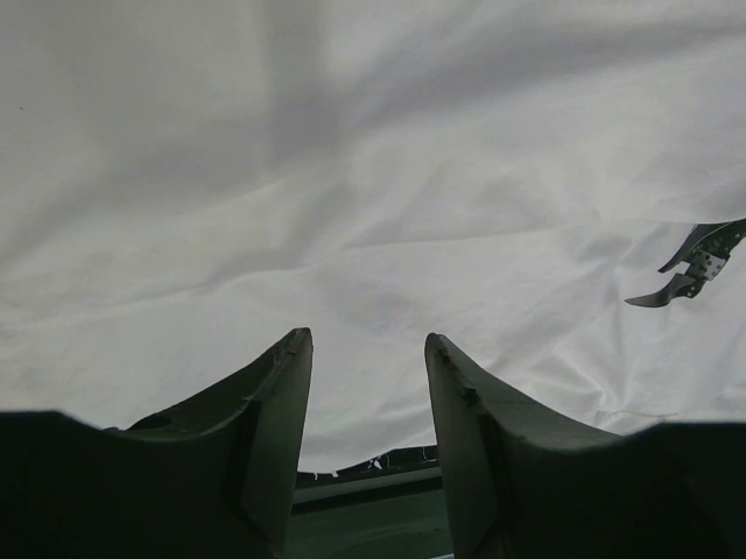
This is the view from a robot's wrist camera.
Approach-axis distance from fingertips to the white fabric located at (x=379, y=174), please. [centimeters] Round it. 9 cm
